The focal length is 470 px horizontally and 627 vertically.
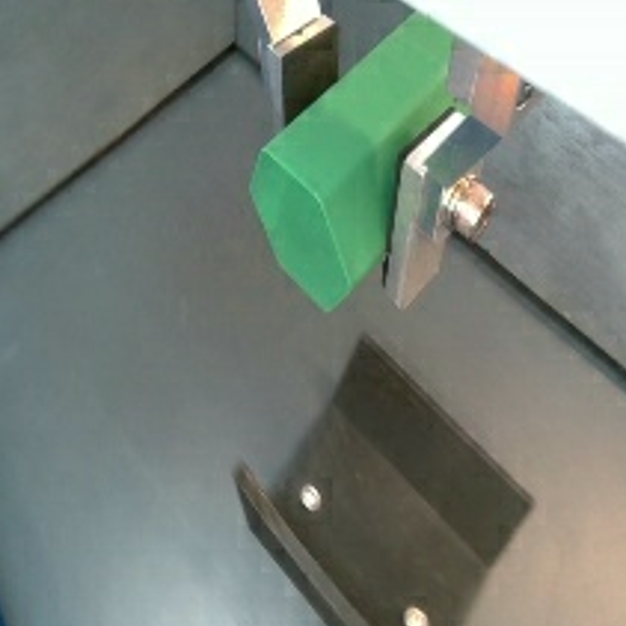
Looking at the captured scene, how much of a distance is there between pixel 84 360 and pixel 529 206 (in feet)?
1.063

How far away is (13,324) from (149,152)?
0.146 m

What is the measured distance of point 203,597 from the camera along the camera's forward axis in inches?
10.18

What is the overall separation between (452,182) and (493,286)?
262 millimetres

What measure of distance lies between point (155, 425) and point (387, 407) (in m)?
0.147

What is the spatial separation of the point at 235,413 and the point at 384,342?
0.109 meters

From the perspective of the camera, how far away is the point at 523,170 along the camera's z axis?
33.6 centimetres

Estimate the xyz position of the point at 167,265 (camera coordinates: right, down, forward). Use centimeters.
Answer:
(-10.8, -2.6, 34.8)

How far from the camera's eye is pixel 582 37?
6.2cm

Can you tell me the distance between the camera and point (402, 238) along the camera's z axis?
12.4cm

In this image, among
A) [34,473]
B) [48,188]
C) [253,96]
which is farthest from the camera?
[253,96]

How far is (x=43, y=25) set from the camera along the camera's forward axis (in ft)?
1.150

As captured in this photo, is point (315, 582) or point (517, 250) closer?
point (315, 582)

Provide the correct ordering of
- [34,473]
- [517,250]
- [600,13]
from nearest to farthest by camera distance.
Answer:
[600,13]
[34,473]
[517,250]

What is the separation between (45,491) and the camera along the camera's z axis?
0.280 m

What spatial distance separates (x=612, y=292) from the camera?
0.316m

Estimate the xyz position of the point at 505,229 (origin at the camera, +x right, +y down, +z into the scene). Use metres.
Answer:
(0.145, -0.047, 0.344)

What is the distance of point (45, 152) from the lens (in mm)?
360

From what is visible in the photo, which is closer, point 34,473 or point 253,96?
point 34,473

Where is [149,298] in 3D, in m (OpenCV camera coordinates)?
(-0.117, -0.008, 0.336)

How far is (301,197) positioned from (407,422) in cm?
18.0

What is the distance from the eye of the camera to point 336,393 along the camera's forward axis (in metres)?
0.299

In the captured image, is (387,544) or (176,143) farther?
(176,143)
